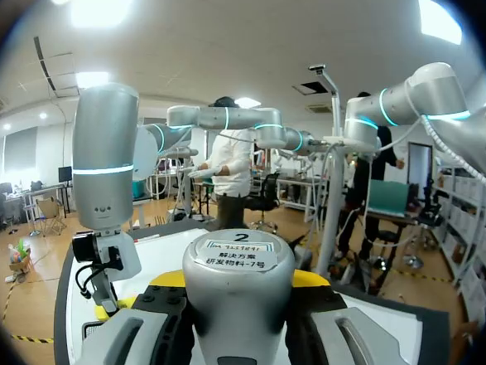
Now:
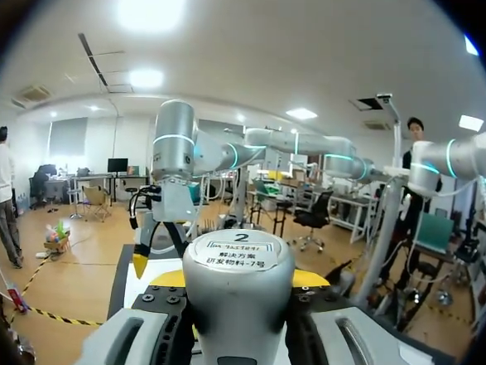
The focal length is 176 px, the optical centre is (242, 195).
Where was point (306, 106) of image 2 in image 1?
[249, 95]
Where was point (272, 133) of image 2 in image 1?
[200, 110]
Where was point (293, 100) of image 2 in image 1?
[236, 91]
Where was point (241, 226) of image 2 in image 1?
[190, 217]
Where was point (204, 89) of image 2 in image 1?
[147, 85]
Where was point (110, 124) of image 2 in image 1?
[59, 132]
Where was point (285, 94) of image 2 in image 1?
[227, 85]
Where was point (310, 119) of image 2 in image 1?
[253, 108]
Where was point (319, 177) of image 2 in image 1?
[267, 163]
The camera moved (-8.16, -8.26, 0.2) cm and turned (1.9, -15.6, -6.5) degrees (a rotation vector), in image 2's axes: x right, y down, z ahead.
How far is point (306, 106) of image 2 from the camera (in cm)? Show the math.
Match in image 1: (249, 95)
Lens distortion: too large to triangulate
Estimated depth: about 334.3 cm
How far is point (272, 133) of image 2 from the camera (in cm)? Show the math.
Match in image 1: (200, 110)
Lens distortion: too large to triangulate
Estimated depth: about 76.5 cm
